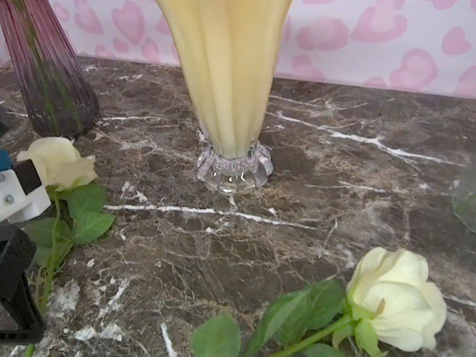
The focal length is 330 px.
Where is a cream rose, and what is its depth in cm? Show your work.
Position in the image: (388, 288)
Opposite edges: (382, 340), (415, 254)
Size in pixels = √((415 - 382)² + (340 - 254)²) = 92 px
Actual size ≈ 6.6 cm
Depth = focal length × actual size / size in pixels = 330 × 6.6 / 92 = 23.7 cm
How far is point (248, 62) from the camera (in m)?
0.296
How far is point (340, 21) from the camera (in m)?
0.505
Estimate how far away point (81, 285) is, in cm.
32.8
